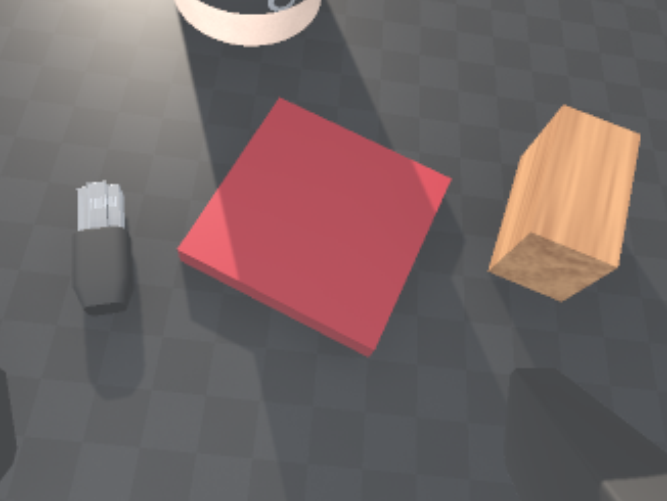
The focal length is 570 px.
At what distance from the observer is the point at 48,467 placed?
143 mm

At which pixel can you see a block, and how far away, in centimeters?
(567,205), 15.8 centimeters

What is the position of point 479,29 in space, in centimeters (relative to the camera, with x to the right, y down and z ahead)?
(5.7, -8.7, 22.1)

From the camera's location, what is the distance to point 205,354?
0.16 metres

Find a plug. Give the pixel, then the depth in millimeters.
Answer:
[103,250], 153 millimeters

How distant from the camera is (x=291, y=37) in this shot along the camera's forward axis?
8.13 inches

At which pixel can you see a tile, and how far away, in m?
(318,225), 0.169 m

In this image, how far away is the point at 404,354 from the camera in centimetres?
16.6

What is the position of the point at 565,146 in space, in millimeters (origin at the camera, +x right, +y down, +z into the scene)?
(67, -31, 166)

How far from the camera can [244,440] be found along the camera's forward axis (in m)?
0.15

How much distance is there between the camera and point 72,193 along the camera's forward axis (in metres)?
0.17

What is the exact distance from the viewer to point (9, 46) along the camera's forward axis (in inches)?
7.43

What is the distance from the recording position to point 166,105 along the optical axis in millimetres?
188
